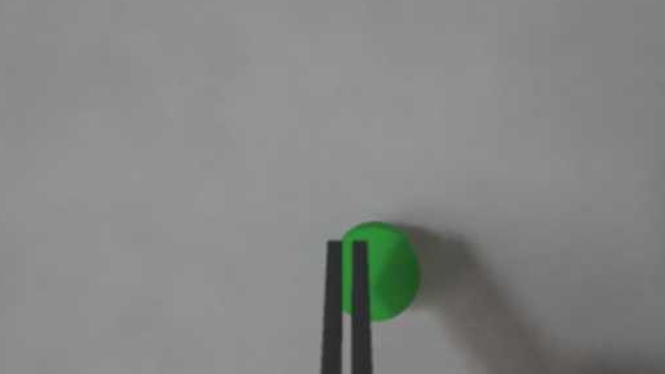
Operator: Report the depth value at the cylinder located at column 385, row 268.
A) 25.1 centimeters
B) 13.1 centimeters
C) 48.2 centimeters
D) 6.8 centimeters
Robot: B
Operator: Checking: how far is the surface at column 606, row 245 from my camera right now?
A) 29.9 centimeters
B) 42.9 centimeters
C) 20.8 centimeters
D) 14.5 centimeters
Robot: D
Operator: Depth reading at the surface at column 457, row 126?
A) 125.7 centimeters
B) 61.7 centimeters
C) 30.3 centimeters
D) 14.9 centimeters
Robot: D
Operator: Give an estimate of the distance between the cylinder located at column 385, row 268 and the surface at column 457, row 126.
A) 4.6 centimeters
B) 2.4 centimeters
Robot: A
